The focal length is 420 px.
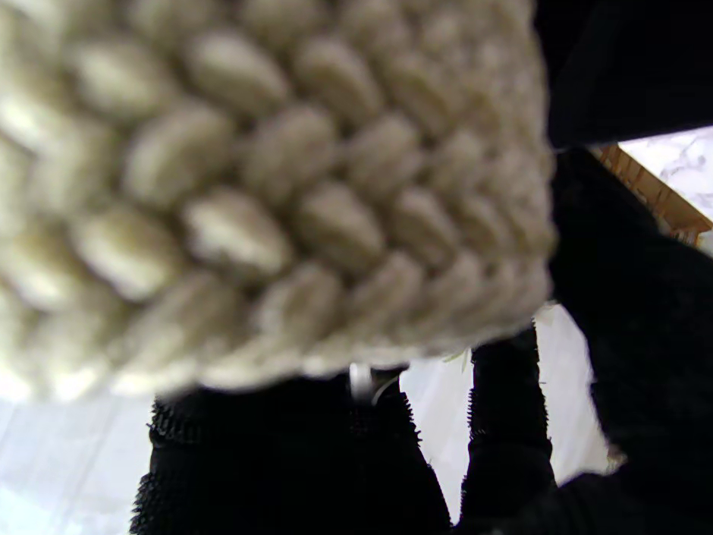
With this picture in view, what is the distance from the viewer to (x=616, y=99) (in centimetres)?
11.7

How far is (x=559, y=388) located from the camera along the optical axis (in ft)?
2.073

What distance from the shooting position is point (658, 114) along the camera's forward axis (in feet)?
0.361

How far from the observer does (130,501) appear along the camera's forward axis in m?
0.381

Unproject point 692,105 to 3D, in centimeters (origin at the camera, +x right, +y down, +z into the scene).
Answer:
(8.8, -4.3, 10.1)

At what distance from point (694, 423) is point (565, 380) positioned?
2.226 ft

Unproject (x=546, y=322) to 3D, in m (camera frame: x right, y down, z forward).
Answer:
(0.288, 0.084, 0.602)

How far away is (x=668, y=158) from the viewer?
0.368 meters

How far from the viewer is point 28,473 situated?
1.151ft

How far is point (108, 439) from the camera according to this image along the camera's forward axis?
37.1 cm

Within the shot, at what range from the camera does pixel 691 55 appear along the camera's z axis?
0.093 metres

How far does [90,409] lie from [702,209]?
63.1cm

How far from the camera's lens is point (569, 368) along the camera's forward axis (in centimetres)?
64.0

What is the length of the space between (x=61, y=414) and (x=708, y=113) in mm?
450

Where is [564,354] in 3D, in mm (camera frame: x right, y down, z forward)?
(332, 139, 630)
